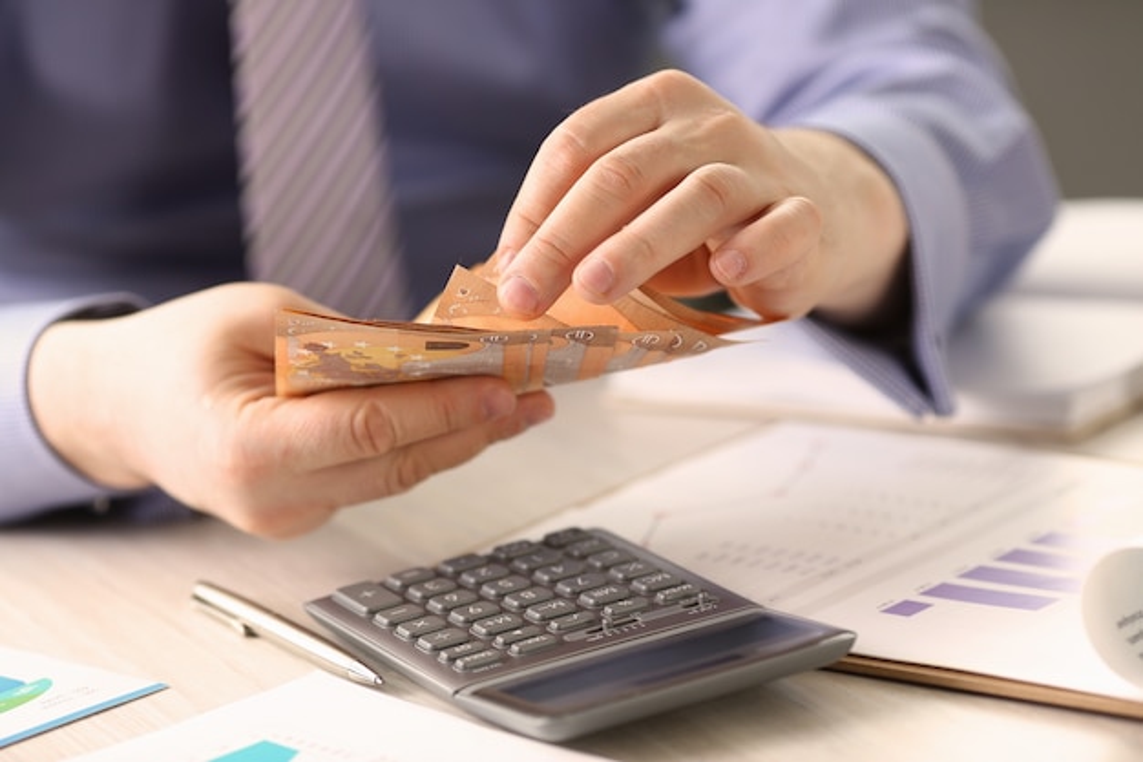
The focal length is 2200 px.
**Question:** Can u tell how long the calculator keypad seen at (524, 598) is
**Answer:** roughly 10.2 centimeters

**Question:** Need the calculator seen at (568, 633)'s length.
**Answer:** roughly 14.6 centimeters

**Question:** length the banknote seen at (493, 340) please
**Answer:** roughly 13.7 centimeters

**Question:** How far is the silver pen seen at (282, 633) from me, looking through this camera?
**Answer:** roughly 62.5 centimeters

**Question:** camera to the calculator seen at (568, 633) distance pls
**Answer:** roughly 59.3 centimeters

